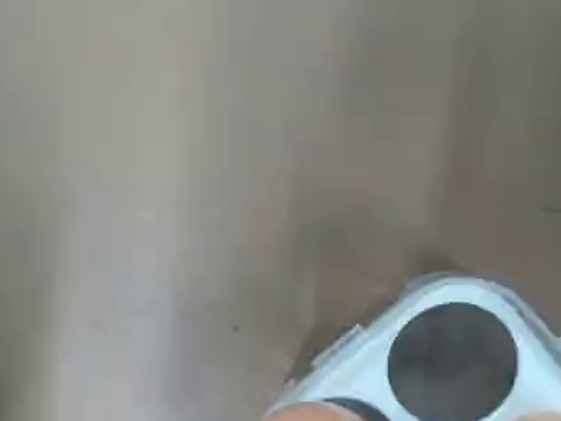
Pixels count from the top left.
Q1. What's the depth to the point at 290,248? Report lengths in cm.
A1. 22.3 cm

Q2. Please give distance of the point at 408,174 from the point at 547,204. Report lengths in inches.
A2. 1.9 in

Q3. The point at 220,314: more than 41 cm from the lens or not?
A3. No

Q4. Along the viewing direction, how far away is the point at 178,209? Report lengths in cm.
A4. 22.8 cm

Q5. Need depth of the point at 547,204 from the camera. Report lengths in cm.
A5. 21.0 cm

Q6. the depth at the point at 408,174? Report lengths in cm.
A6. 21.6 cm

